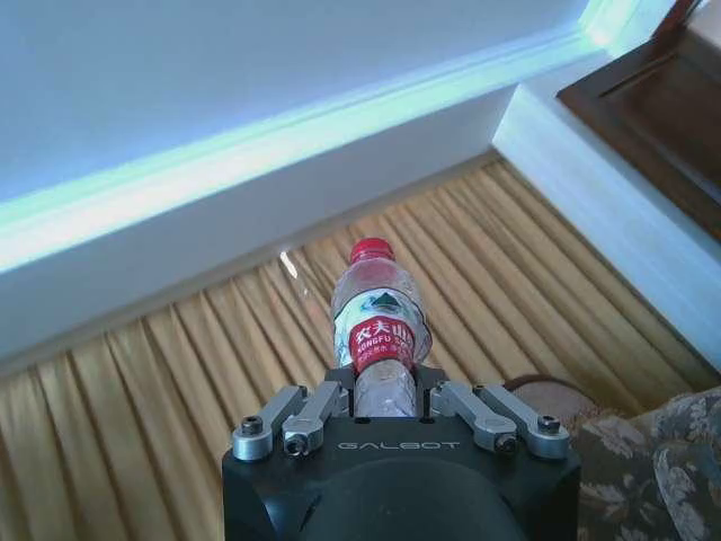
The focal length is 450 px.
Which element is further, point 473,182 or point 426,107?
point 473,182

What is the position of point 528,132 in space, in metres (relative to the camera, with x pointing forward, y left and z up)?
(2.395, -0.901, 0.783)

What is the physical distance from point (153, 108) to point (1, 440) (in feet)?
5.268

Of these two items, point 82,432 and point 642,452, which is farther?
point 82,432

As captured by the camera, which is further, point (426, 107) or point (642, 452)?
point (426, 107)

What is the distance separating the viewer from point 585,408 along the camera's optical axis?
65.43 inches

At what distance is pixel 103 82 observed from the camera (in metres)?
1.432

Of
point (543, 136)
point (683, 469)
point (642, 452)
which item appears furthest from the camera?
point (543, 136)

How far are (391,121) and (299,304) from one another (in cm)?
106.5

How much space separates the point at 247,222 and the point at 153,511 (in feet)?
4.299

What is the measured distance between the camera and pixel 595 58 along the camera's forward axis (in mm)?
2509

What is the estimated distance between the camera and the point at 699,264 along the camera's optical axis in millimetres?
1901

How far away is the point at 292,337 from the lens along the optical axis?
7.635ft

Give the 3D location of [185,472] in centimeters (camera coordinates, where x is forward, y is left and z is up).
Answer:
(196.5, 79.1, -87.4)

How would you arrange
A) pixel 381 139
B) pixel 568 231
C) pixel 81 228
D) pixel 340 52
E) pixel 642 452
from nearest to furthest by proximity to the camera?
1. pixel 642 452
2. pixel 81 228
3. pixel 340 52
4. pixel 381 139
5. pixel 568 231

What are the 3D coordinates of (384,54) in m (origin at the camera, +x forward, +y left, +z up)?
(1.988, -0.099, 1.000)

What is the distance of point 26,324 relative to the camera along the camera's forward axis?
1763 mm

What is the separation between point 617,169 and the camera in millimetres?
2029

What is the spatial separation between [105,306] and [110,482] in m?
0.769

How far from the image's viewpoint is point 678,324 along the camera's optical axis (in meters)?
2.113

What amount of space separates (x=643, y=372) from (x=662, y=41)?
1.741m

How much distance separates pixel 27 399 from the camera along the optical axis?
2.038 m

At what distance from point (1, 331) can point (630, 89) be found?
2.922m
